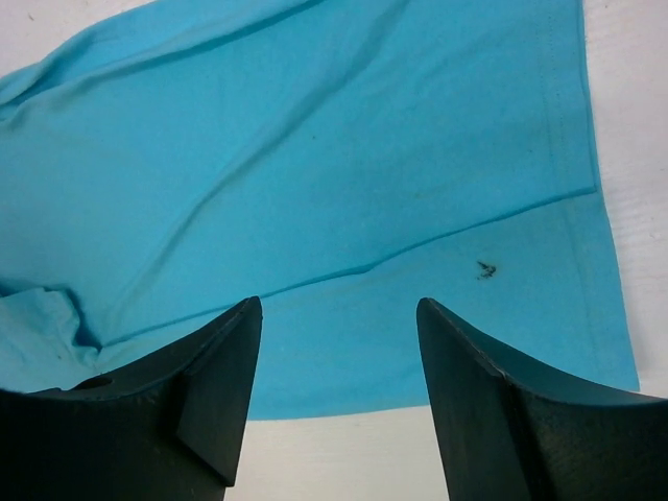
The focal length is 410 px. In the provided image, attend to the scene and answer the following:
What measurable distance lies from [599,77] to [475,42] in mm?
64

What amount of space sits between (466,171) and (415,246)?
0.053m

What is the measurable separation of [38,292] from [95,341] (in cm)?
6.7

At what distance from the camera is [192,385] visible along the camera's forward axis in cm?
8.3

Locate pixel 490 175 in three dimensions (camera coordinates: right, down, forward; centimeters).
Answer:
(8.3, -4.6, 23.0)

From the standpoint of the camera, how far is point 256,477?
365 millimetres

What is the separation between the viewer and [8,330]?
0.390m

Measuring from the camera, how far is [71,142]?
304mm

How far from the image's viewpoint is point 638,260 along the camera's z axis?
0.222 m

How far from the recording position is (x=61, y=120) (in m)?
0.301

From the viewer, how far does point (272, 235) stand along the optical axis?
0.923 ft

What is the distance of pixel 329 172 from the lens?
0.839ft

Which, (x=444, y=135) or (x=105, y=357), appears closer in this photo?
(x=444, y=135)

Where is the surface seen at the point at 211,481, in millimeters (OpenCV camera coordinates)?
(-30, 52, 94)

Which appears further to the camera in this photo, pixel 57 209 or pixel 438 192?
pixel 57 209

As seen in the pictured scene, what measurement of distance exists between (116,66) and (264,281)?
17.5cm

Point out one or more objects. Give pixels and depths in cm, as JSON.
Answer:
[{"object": "stitched hem", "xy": [600, 261], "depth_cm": 22.3}]

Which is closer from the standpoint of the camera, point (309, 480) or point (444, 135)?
point (444, 135)
